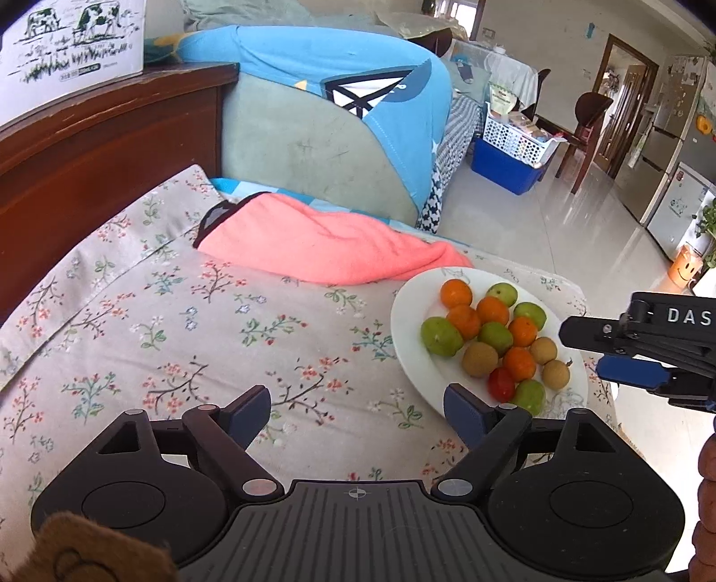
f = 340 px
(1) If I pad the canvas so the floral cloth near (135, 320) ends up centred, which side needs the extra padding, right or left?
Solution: left
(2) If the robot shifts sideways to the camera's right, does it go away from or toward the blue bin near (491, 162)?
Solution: toward
